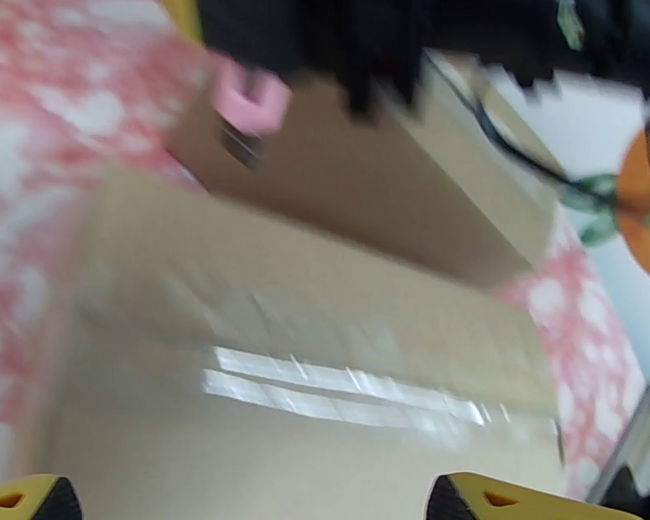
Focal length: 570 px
The 3D distance between the surface at column 26, row 195 and the surface at column 370, row 38 comes to 28.3 centimeters.
When the surface at column 445, row 378 and the surface at column 66, row 13 are compared by camera distance, the farther is the surface at column 66, row 13.
Between the surface at column 394, row 368 and the surface at column 26, row 195, the object deeper in the scene is the surface at column 26, row 195.
The range from the camera to the surface at column 200, row 165 is 40.3 centimeters.
The surface at column 322, row 158 lies at roughly 34.4 centimeters from the camera.
